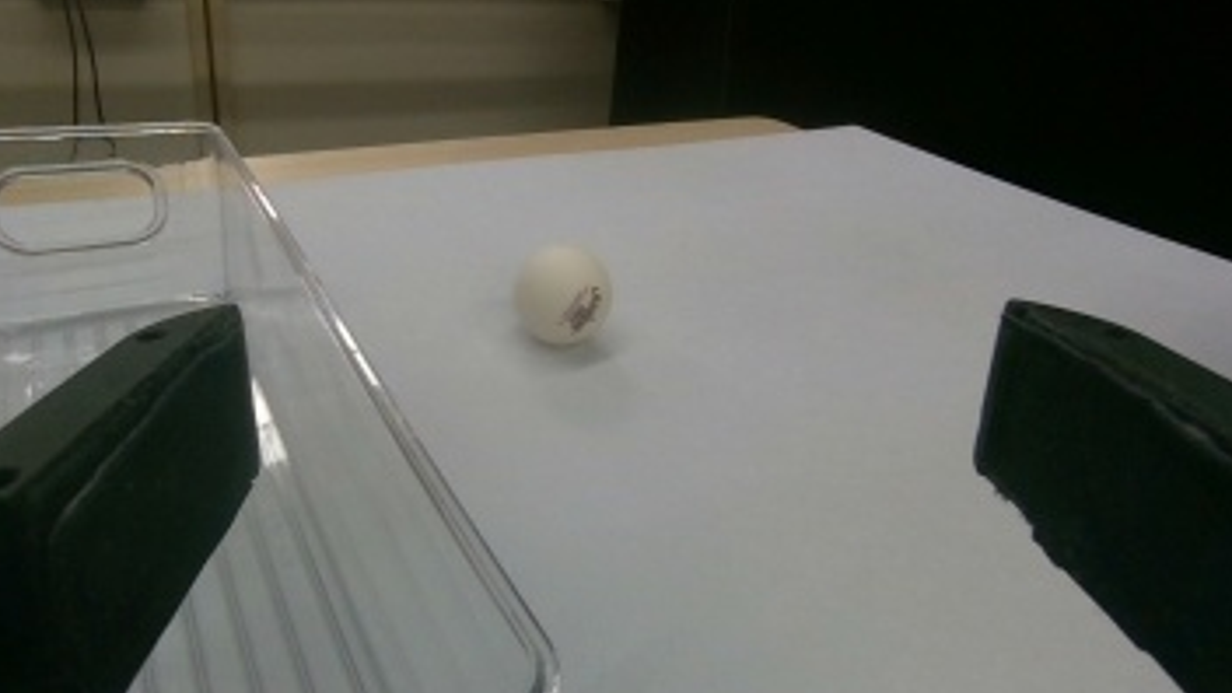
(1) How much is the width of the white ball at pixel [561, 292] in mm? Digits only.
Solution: 37
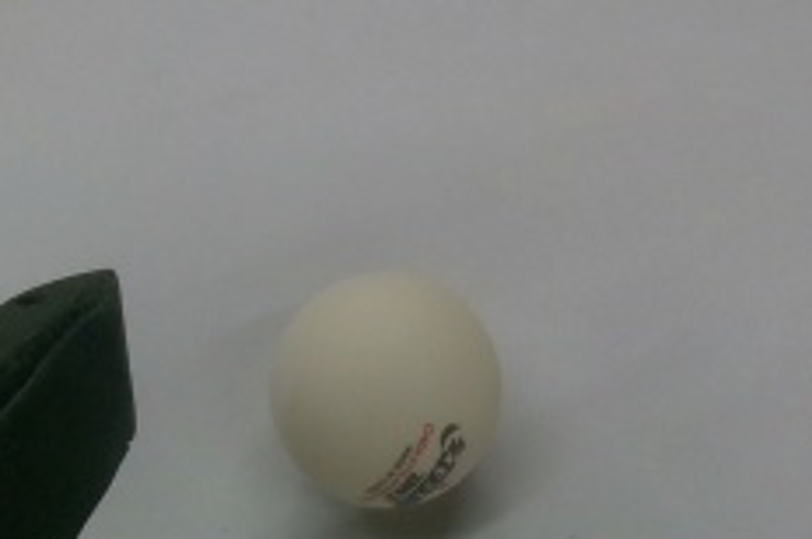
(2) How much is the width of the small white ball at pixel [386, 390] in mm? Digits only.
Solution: 38
